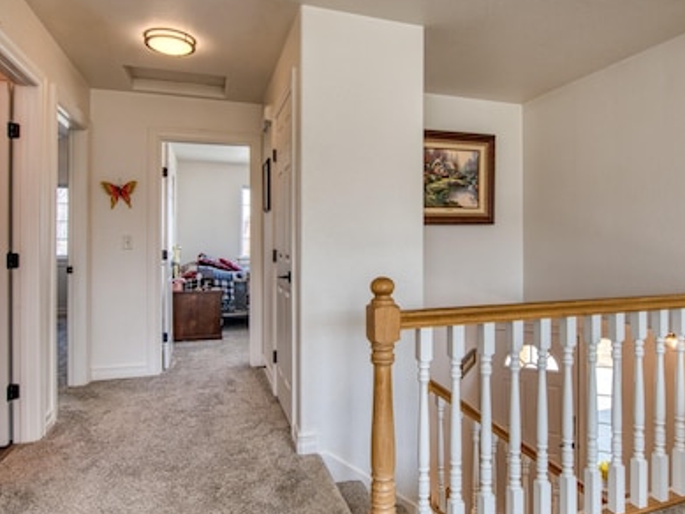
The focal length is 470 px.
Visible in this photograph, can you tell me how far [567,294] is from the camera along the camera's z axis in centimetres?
361

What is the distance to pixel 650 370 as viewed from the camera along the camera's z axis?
9.93ft

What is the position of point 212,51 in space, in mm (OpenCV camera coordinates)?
(-826, -1317, 3035)

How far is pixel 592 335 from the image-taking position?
174 cm

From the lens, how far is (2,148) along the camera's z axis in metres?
2.62

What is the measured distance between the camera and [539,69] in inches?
130

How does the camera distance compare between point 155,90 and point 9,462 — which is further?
point 155,90

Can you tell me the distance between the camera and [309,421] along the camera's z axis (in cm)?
250

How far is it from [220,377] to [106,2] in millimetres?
2698

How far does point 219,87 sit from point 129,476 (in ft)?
9.39

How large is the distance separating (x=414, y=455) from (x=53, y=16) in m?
3.18

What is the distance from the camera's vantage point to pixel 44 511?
77.7 inches

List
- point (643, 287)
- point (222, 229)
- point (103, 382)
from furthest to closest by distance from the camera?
point (222, 229) → point (103, 382) → point (643, 287)

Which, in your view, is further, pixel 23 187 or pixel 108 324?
pixel 108 324

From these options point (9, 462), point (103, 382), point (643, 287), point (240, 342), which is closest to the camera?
point (9, 462)

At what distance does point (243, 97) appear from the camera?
3.95 meters

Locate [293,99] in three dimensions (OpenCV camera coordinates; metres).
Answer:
(-0.26, -0.87, 2.59)

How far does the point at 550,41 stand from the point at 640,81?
694 millimetres

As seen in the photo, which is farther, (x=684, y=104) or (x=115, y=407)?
(x=115, y=407)

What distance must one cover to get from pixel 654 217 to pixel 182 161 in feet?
22.1

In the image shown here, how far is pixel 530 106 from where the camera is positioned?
158 inches

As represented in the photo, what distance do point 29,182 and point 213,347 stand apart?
275 centimetres

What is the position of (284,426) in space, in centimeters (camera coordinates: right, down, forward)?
(-33, 100, 281)
